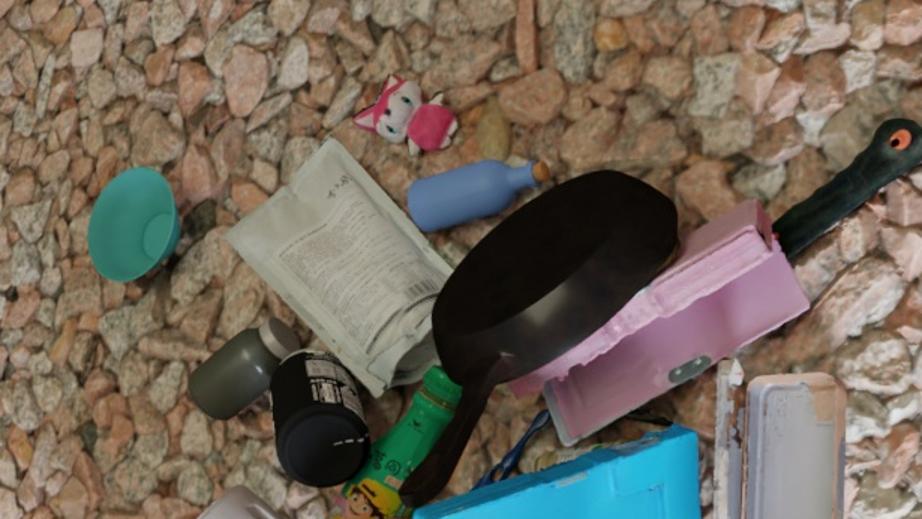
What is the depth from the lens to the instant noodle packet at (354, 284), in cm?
128.5
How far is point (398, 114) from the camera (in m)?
1.257
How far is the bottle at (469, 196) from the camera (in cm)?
122.2
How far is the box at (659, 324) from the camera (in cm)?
108.3
